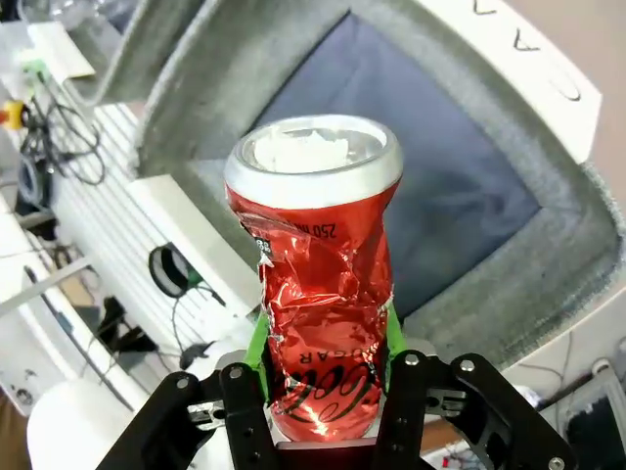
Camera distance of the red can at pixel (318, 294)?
10.7 cm.
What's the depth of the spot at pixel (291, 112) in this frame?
28.5 cm.
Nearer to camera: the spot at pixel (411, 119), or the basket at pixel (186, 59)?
The basket at pixel (186, 59).
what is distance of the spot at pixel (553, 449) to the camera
6.5 cm.
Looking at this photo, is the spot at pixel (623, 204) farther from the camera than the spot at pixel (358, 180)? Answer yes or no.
Yes.
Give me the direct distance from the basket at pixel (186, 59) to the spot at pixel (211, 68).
3.4 cm.
